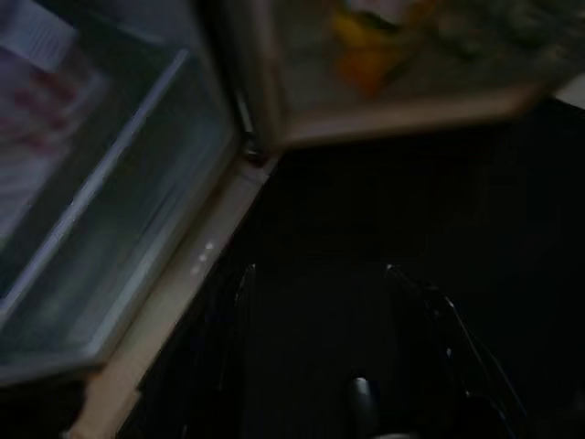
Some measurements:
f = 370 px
Query: Range to the spot at (x=176, y=271)? In inches, please.
Result: 28.5 in
Query: Tell me the distance from the viewpoint to the spot at (x=58, y=138). In inches, please.
Result: 14.8 in
Query: Which is the more faraway one, the spot at (x=75, y=116) or the spot at (x=495, y=367)?
Result: the spot at (x=75, y=116)
Query: How far is the spot at (x=15, y=133) from where the picture was taken? In inches, please.
Result: 13.2 in
Query: Give me the depth of the spot at (x=114, y=326). In inches, please.
Result: 26.1 in
Query: Along the viewing direction, how far away is the spot at (x=231, y=290)? In inches, please.
Result: 3.5 in
